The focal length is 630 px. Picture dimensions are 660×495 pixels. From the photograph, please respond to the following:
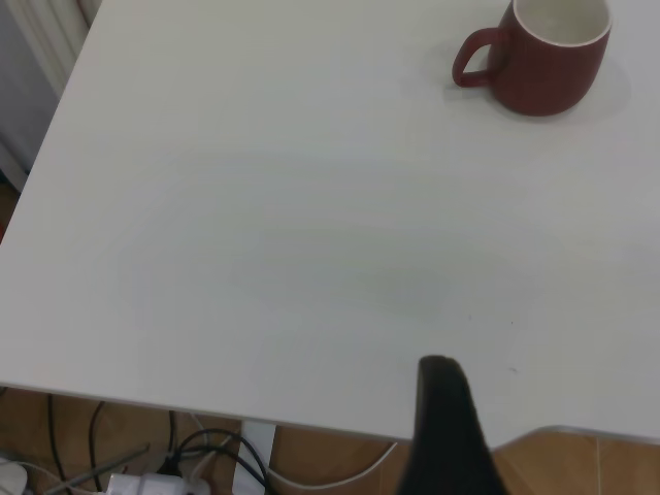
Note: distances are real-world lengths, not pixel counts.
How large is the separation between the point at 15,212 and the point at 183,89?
182 millimetres

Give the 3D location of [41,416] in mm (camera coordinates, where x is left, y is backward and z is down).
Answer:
(677, -1463, 370)

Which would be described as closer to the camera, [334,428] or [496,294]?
[334,428]

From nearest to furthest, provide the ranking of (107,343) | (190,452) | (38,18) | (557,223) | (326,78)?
(107,343) < (557,223) < (326,78) < (38,18) < (190,452)

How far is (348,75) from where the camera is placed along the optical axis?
593mm

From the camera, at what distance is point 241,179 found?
54.4 centimetres

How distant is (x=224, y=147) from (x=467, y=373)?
11.17 inches

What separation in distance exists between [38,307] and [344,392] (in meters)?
0.248

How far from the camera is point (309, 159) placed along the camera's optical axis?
0.552 meters

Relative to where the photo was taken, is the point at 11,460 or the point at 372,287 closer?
the point at 372,287

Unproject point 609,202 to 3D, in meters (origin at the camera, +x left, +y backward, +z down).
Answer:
(-0.224, -0.524, -0.043)

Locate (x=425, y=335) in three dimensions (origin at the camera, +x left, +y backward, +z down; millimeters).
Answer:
(-67, -478, 61)

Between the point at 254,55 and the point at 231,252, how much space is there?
21.1cm

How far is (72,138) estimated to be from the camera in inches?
22.37

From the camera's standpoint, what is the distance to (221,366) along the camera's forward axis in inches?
18.54

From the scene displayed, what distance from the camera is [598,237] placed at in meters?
0.510

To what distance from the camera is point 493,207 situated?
1.723ft

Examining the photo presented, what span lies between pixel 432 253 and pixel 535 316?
92 mm

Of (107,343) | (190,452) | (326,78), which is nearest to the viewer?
(107,343)

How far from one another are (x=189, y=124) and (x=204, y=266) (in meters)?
0.145

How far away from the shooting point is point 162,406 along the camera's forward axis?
0.465 meters

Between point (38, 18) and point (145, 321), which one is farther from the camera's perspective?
point (38, 18)

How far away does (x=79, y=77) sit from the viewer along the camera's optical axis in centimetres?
59.9
